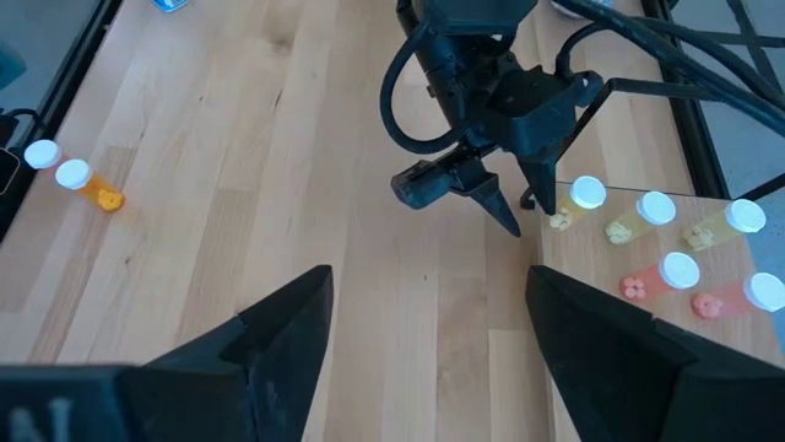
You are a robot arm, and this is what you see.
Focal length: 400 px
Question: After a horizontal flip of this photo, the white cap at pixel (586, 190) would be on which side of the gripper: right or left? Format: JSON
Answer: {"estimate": "left"}

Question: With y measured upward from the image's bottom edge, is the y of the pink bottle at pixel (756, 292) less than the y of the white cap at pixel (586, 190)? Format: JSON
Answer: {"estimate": "yes"}

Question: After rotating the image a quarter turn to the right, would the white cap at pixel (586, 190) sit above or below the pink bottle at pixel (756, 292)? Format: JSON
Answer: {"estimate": "above"}

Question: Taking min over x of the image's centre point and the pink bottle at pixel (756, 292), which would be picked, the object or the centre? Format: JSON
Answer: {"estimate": "the centre"}

